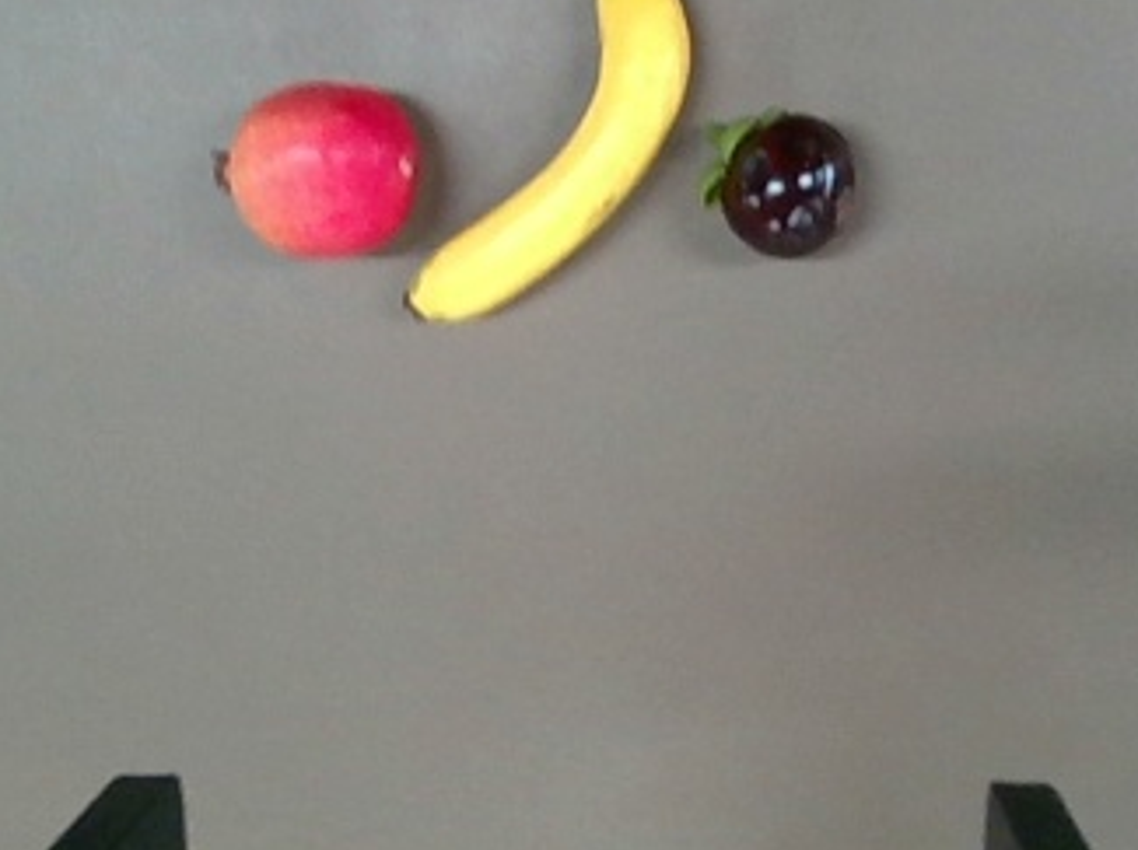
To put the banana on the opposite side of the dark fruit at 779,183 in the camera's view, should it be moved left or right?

right

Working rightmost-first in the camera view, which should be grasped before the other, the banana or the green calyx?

the green calyx

